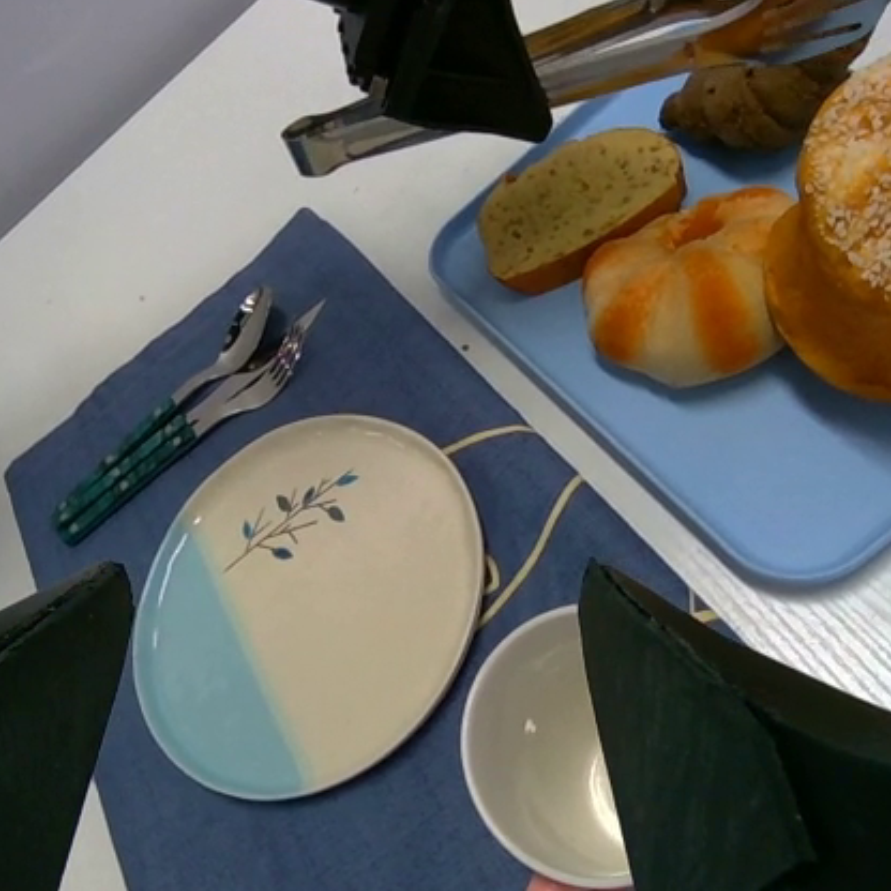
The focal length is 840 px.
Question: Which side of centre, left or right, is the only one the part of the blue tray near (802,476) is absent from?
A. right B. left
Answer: B

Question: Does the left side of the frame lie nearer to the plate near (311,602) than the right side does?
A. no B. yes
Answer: B

